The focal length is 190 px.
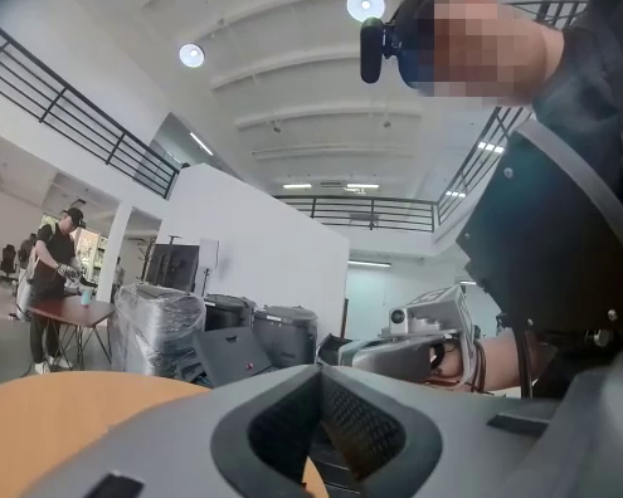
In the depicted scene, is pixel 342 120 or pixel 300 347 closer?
pixel 300 347

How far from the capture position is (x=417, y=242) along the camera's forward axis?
447.3 centimetres

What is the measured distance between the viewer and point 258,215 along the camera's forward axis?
3.588m

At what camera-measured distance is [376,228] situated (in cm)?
483.0

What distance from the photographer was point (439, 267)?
5239 millimetres

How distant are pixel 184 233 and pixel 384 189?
6842 mm

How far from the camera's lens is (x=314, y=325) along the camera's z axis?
7.020 feet

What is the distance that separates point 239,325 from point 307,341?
3.034ft

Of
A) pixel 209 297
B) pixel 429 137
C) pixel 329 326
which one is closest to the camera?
pixel 209 297

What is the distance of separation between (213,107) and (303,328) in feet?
23.229

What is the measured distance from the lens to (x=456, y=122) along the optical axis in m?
3.982

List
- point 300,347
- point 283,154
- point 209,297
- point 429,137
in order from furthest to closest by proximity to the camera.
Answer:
point 283,154, point 429,137, point 209,297, point 300,347

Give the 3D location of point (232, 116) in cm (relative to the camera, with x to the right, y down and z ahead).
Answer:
(-270.7, -457.7, 564.0)

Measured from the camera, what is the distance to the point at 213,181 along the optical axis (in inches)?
164.30

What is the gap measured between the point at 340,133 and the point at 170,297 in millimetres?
6275

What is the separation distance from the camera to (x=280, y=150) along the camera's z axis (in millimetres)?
6680

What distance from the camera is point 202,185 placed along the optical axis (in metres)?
4.221

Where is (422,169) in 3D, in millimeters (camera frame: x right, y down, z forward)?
(3765, -2831, 5778)

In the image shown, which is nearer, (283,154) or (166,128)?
(166,128)

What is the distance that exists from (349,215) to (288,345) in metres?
4.042

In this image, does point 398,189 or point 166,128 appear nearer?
point 166,128

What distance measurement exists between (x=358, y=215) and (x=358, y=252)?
1010 mm

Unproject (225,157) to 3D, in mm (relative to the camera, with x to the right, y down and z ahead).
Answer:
(-3066, -3317, 6283)
